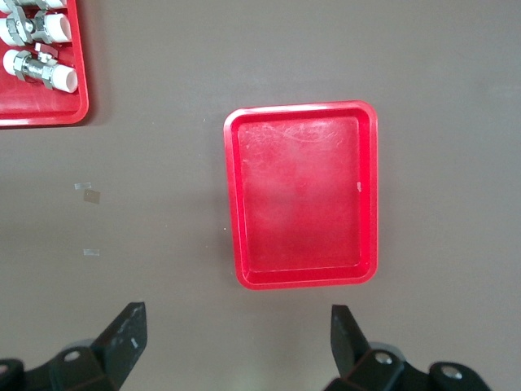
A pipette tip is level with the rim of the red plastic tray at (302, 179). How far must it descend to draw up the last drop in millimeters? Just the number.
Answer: 25
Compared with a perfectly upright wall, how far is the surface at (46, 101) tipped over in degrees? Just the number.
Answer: 89
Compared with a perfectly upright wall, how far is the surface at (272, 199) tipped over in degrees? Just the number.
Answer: 90
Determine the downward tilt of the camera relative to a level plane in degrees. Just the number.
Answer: 80
